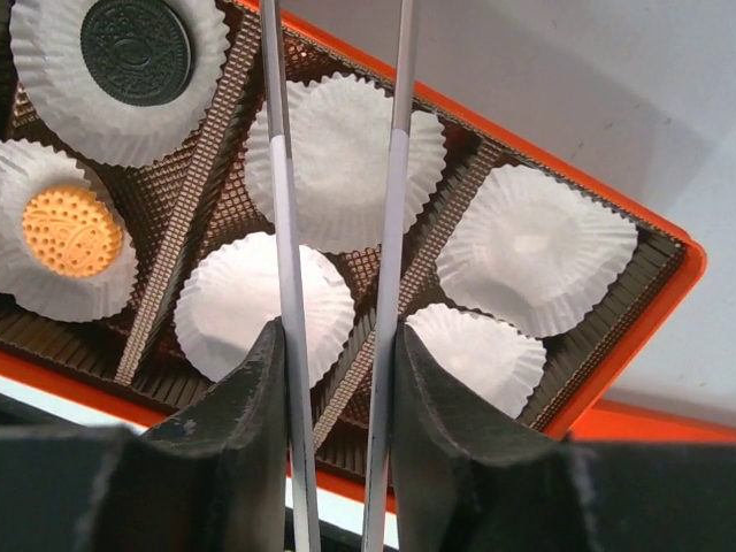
range delta the spot at pixel (211, 353) minus the spot at pixel (230, 140): 65 mm
range delta the spot at pixel (131, 420) minus the spot at pixel (104, 58): 32 mm
range delta the spot at pixel (541, 426) minus the spot at pixel (240, 139): 38 mm
range to the spot at pixel (20, 244): 244 mm
